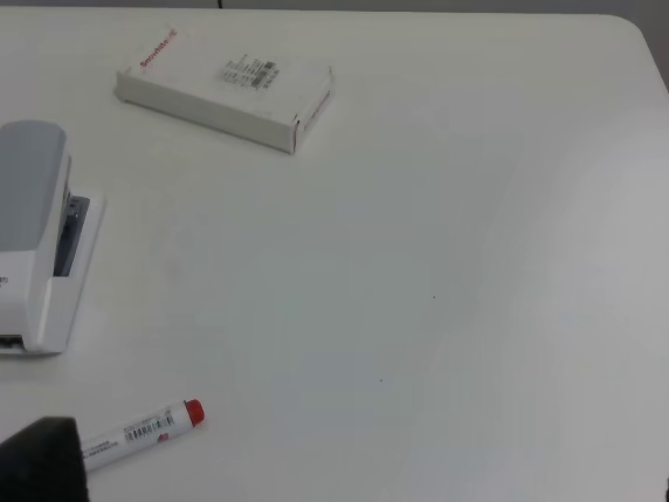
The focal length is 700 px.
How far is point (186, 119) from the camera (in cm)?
55.2
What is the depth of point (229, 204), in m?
0.505
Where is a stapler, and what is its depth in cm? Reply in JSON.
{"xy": [36, 252], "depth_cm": 39.4}
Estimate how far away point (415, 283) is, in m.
0.468
